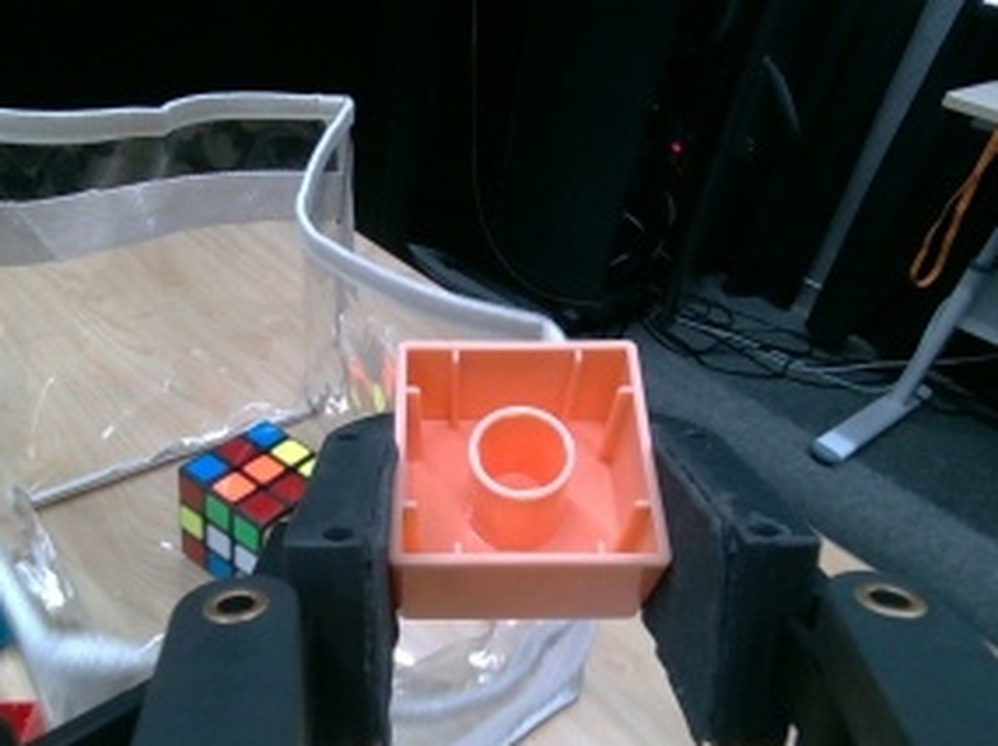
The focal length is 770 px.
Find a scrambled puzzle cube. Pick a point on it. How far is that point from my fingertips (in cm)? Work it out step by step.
Where the fingertips would meet: pixel (510, 465), depth ≈ 11.2 cm
Scrambled puzzle cube: pixel (243, 481), depth ≈ 34.9 cm
Ahead = object depth − fingertip depth = 34.9 − 11.2 = 23.7 cm
Right of the fingertips ≈ -10.3 cm
Down from the fingertips ≈ 2.1 cm
Straight-line distance = √(ahead² + right² + down²) = √(23.7² + (-10.3)² + 2.1²) = 25.9 cm
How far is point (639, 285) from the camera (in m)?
1.937
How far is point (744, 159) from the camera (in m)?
1.523
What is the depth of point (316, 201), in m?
0.316
